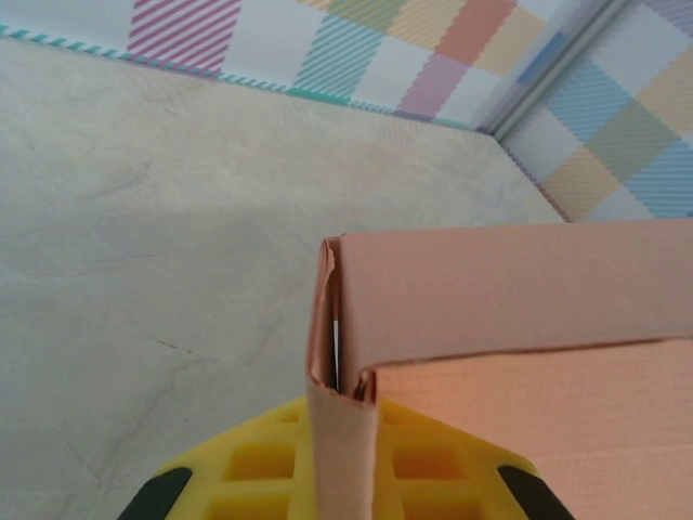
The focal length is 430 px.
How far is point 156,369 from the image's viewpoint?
208 millimetres

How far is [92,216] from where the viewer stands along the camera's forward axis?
0.243 metres

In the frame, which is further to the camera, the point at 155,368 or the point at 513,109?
the point at 513,109

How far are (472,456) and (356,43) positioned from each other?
49.4 centimetres

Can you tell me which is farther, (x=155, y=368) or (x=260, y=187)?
(x=260, y=187)

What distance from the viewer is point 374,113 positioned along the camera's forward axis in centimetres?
52.5

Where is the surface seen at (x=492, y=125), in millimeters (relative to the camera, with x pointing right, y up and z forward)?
(265, 238, 739)

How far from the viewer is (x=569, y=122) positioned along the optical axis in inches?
26.73

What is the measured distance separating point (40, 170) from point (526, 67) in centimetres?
67.6

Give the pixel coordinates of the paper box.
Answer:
[509, 294]

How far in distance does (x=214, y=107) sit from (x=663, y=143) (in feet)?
1.982

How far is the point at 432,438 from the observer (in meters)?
0.071

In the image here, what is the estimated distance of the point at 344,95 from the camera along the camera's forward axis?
0.528 m

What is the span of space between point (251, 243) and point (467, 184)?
33.5 cm

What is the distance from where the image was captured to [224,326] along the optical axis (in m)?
0.241

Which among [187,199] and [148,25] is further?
[148,25]

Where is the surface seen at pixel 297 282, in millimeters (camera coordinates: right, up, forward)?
(-29, -14, 290)

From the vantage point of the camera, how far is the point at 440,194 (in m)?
0.477
